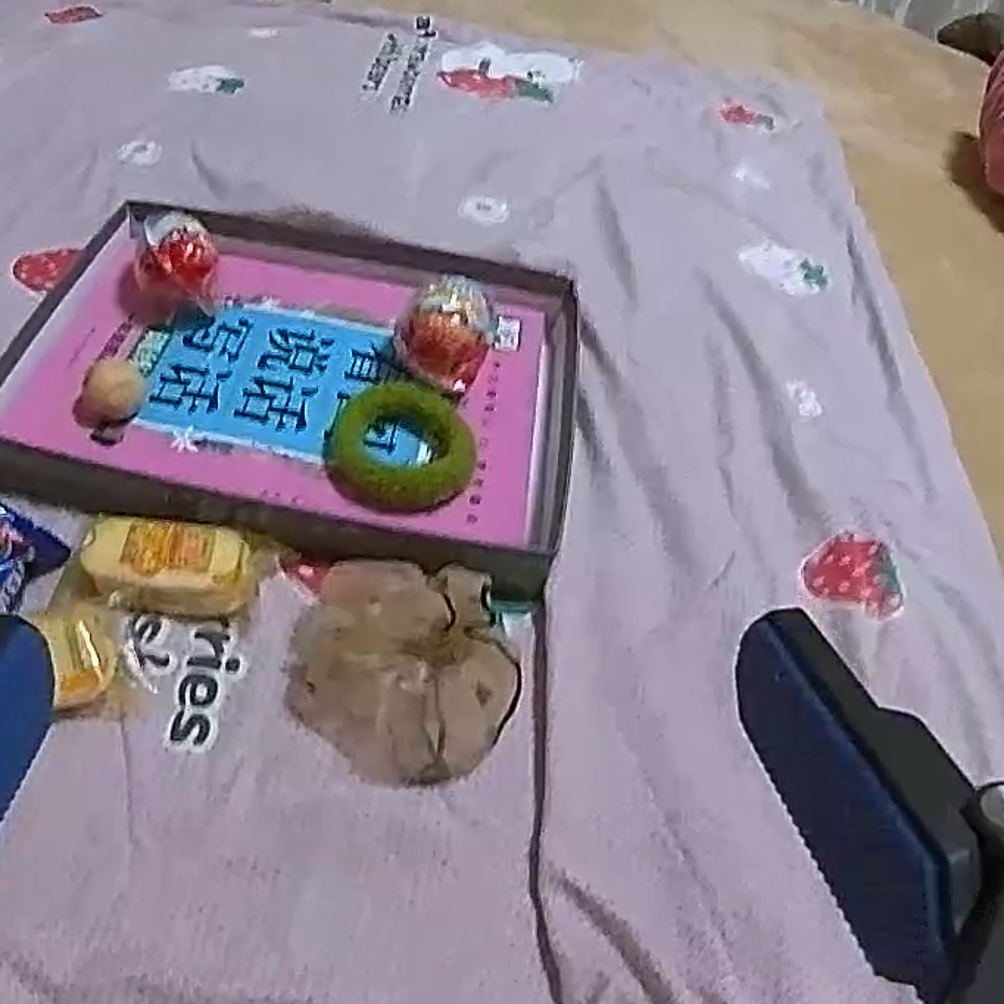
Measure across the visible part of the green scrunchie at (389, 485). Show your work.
Real size ~ 7.6 cm
Edge pixels: (330, 429), (472, 464)
Size in pixels = sqrt((472 - 330)**2 + (464 - 429)**2) = 146 px
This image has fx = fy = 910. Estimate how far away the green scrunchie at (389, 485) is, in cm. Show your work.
Distance = focal length * real size / size in pixels = 910 * 7.6 / 146 = 47.4 cm
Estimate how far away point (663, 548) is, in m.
0.438
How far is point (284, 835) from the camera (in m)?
0.303
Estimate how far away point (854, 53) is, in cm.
121.3
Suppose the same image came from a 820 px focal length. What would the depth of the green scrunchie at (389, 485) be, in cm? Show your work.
Distance = focal length * real size / size in pixels = 820 * 7.6 / 146 = 42.7 cm
